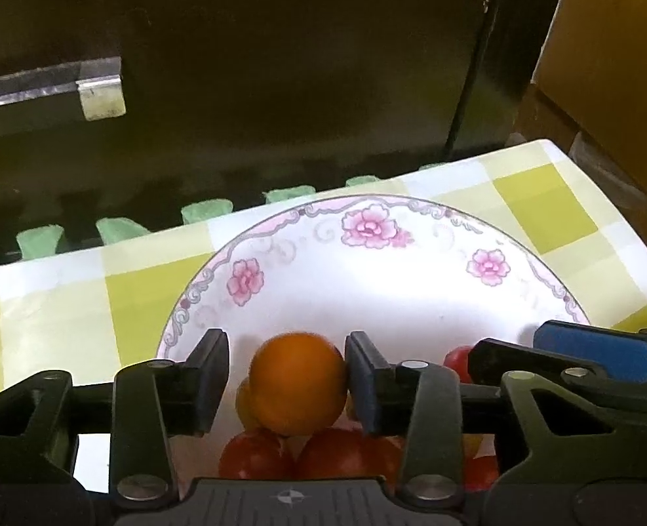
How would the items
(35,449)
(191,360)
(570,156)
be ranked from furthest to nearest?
(570,156) → (191,360) → (35,449)

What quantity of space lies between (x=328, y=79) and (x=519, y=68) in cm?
12.1

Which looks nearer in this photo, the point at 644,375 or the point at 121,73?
the point at 644,375

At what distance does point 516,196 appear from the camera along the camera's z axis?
28.5 centimetres

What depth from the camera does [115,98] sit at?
0.18 m

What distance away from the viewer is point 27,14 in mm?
150

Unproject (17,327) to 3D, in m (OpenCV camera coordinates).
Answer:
(-0.143, 0.033, 0.197)

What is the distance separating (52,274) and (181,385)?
0.486 feet

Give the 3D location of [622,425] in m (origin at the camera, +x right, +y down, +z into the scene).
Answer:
(0.052, 0.029, 0.070)

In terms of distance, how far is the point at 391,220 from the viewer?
0.23m

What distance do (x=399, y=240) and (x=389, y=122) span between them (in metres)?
0.07

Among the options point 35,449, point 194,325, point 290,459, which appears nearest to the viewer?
point 35,449

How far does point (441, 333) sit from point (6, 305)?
20.8cm

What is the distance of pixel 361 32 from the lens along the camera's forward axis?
0.698ft

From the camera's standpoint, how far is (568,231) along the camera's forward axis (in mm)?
275

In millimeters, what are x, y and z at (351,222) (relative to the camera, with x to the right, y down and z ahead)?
(13, -19, 227)

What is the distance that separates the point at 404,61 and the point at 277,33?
0.233 ft

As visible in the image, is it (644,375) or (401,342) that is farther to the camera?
(401,342)

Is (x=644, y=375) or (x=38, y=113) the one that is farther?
(x=38, y=113)

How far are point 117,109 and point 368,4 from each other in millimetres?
122

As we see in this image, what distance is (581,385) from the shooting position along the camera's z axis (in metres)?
0.12

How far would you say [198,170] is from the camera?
243mm

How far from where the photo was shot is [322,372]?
0.14 metres
